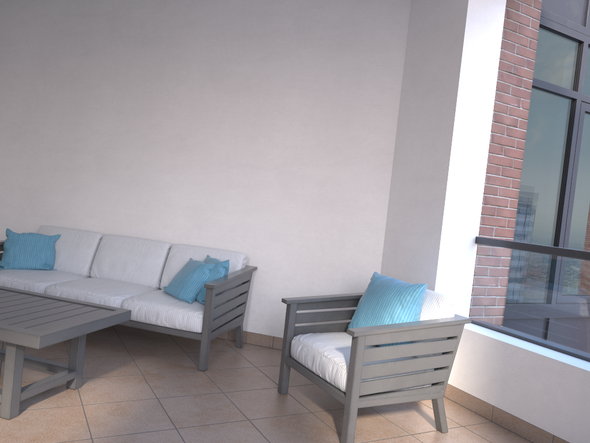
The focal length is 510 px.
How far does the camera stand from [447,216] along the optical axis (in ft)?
11.2

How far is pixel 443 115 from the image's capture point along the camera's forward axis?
3.47m

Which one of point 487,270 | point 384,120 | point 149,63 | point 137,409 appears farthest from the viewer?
point 149,63

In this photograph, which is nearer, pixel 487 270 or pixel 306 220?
pixel 487 270

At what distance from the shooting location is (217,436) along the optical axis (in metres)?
2.55

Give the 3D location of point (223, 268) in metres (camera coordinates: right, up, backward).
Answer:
(-0.52, -0.34, -3.74)

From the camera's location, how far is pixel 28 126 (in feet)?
16.0

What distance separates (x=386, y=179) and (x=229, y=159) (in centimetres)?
133

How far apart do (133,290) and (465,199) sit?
99.8 inches

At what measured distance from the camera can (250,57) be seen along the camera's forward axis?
167 inches

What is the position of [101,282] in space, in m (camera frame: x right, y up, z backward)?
(-1.52, -0.48, -4.00)

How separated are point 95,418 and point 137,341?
1.38 meters

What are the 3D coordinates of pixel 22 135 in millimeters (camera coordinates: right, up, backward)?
(-2607, 825, -4893)

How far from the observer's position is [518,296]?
3.25 metres

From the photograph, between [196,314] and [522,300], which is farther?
[196,314]

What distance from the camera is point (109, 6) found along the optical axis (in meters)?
4.61

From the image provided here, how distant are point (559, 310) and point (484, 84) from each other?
1553 millimetres

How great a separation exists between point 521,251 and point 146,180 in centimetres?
307

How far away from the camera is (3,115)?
4958 mm

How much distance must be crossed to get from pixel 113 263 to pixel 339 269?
6.18 ft

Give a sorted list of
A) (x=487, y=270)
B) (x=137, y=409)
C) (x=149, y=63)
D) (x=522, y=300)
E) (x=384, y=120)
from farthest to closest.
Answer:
1. (x=149, y=63)
2. (x=384, y=120)
3. (x=487, y=270)
4. (x=522, y=300)
5. (x=137, y=409)

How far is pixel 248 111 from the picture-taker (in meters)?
4.24

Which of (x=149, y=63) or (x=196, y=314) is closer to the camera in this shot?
(x=196, y=314)
